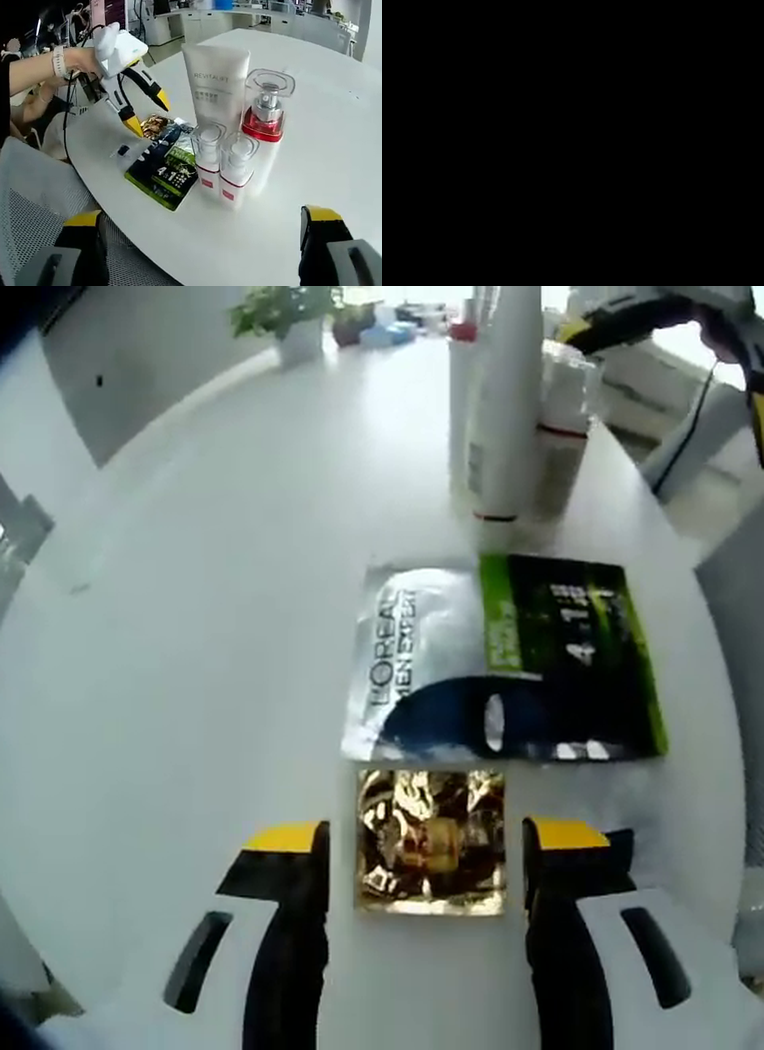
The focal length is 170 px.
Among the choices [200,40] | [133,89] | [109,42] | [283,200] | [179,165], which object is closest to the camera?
[109,42]

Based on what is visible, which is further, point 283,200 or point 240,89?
point 283,200

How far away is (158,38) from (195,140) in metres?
3.668

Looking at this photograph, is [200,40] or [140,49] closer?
[140,49]

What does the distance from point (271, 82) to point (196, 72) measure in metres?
0.063

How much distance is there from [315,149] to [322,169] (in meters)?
0.042

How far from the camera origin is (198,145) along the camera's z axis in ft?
0.493

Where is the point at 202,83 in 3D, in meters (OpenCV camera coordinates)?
(0.010, -0.052, 0.142)

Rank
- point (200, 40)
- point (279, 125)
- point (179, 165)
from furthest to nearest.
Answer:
point (200, 40)
point (179, 165)
point (279, 125)

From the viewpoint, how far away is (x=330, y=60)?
1.659 ft

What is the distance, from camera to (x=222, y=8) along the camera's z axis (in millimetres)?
2028

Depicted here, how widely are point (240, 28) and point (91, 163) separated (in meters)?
3.299

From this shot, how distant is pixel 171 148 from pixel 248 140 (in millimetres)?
184

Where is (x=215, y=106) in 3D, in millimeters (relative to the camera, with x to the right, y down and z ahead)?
(22, -33, 149)

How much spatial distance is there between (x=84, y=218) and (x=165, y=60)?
651mm

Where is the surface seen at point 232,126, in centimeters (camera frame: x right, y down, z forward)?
(3.7, -1.5, 15.0)

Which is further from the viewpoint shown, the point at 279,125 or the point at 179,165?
the point at 179,165

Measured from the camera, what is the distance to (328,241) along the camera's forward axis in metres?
0.052

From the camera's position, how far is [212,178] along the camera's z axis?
174 mm

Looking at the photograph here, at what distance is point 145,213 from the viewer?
226 mm

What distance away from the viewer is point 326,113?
0.980ft

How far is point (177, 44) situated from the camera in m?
3.064

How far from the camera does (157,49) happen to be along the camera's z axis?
3068 millimetres
